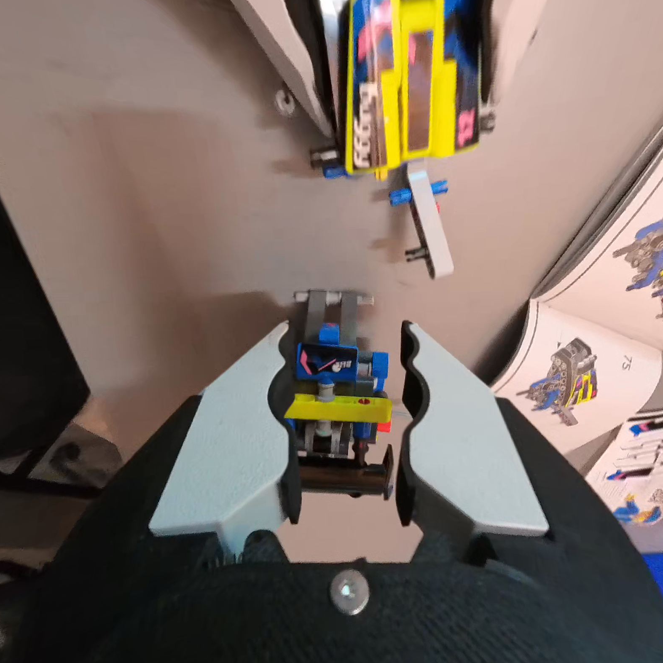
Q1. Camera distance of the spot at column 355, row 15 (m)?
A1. 0.078 metres.

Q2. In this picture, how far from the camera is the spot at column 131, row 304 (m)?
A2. 0.179 metres.

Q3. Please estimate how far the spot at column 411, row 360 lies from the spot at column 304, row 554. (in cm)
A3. 30.3 centimetres.

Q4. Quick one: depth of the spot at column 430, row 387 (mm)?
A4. 93 millimetres.

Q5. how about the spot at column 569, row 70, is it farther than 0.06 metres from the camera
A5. Yes.

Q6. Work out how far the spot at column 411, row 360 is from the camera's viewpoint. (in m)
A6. 0.104 metres.

